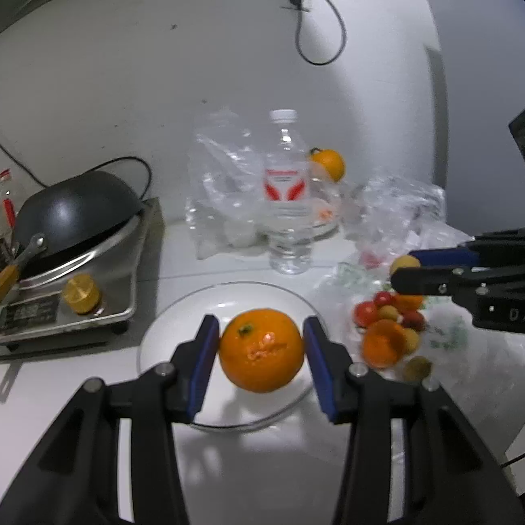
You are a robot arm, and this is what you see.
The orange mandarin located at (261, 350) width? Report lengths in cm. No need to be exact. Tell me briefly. Looks like 4 centimetres.
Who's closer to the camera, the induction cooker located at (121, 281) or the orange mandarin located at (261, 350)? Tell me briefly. The orange mandarin is the nearer one.
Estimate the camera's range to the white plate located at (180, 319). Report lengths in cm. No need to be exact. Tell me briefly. It's about 26 centimetres away.
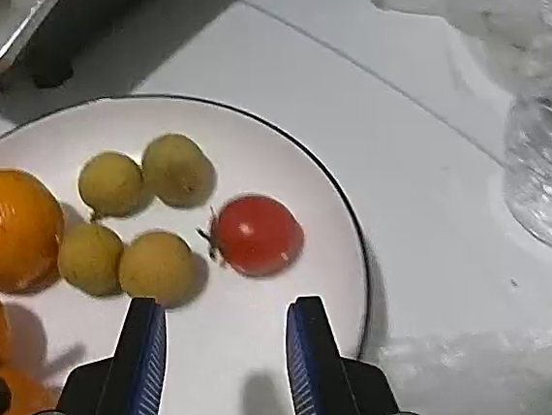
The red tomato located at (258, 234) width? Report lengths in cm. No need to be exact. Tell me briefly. Looks like 3 centimetres.
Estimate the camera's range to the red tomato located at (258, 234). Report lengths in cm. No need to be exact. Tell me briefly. It's about 20 centimetres away.
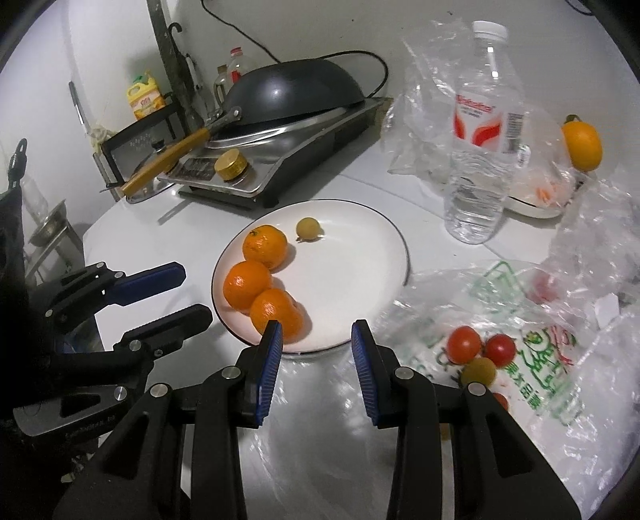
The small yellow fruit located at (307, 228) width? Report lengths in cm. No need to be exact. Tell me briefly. Looks like 3 centimetres.
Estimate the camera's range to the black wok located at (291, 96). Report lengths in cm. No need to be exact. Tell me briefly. It's about 34 centimetres away.
